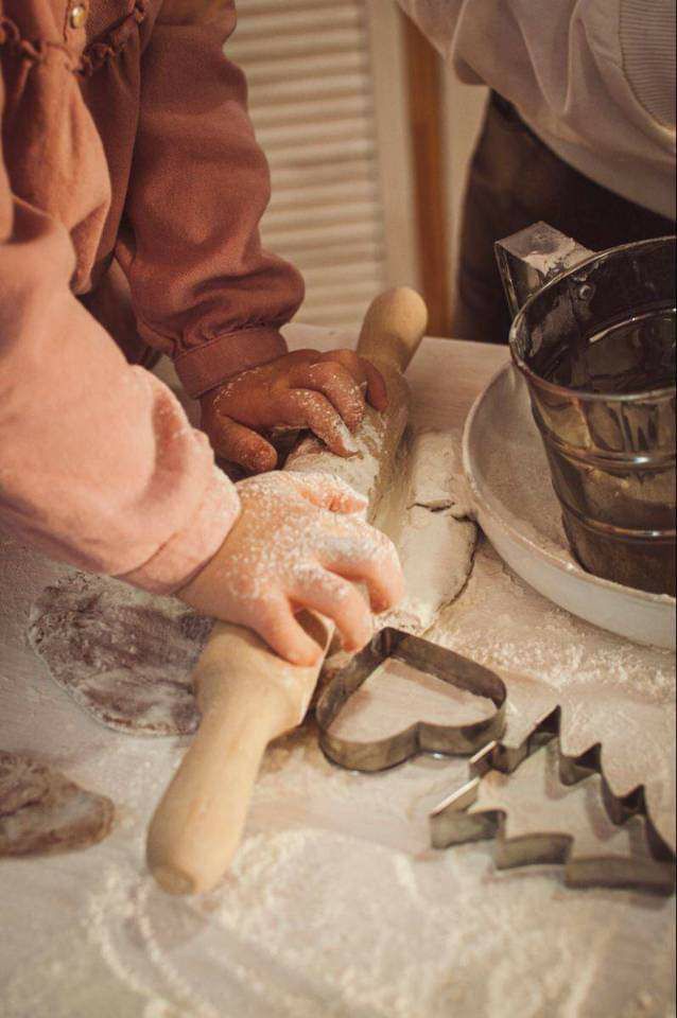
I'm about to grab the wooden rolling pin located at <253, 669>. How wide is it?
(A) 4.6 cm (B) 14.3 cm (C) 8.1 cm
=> (A) 4.6 cm
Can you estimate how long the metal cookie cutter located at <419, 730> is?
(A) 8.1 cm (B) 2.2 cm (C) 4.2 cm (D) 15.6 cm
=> (A) 8.1 cm
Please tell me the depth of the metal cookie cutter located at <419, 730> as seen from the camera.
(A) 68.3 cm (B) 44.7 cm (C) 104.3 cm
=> (A) 68.3 cm
